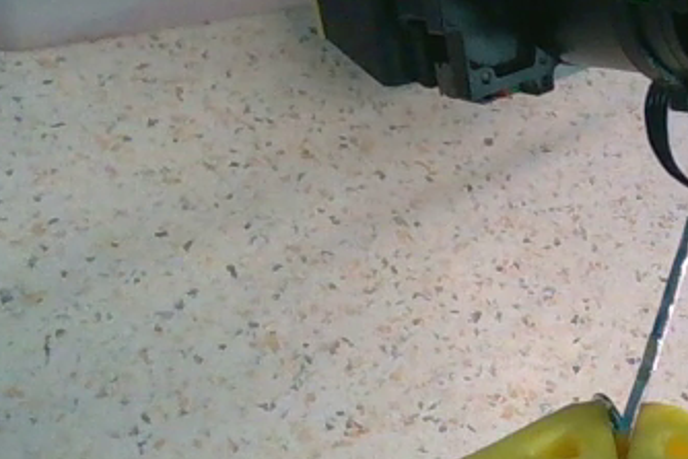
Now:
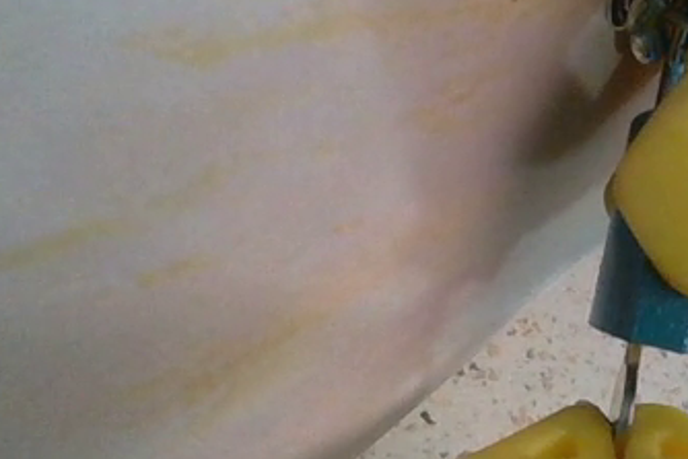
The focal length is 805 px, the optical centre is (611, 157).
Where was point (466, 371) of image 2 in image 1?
hidden
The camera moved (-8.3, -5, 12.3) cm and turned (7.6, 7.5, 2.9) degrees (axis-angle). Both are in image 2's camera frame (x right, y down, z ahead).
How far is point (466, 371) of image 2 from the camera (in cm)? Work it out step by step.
Same point in image 1: hidden, so can't triangulate
Depth ~ 18.3 cm
